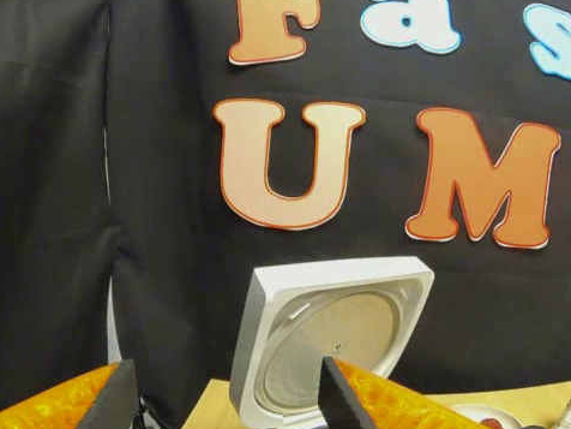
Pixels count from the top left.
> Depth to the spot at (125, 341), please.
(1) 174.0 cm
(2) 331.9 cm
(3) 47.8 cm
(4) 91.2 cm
(4)
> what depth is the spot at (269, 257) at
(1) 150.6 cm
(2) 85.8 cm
(2)
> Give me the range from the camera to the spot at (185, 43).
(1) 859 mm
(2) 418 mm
(1)
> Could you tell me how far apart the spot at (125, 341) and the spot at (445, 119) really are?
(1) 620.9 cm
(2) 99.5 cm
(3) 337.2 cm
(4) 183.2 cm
(2)
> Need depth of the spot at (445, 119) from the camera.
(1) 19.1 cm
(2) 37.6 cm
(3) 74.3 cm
(3)
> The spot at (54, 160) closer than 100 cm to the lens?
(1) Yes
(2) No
(1)
